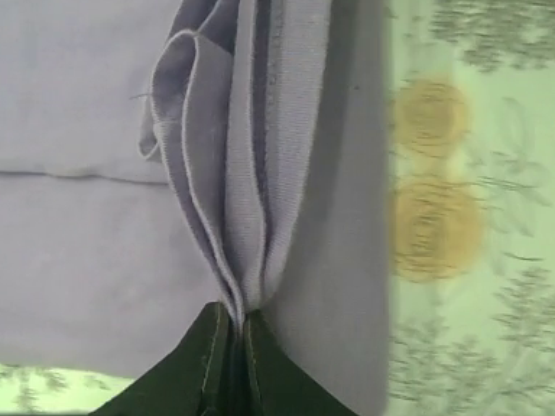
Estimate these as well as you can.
Could you estimate how far the surface at (165,392) is from the camera?
Answer: 3.4 in
5 in: is the surface at (503,317) farther than that from the camera? Yes or no?
Answer: yes
how far away is the surface at (25,116) from the surface at (93,200)
Answer: 1.8 in
